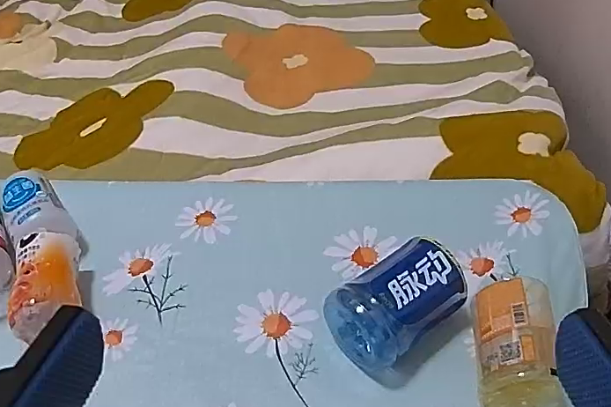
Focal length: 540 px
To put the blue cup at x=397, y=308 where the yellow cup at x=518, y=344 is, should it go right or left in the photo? Right
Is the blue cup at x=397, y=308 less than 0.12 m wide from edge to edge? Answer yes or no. Yes
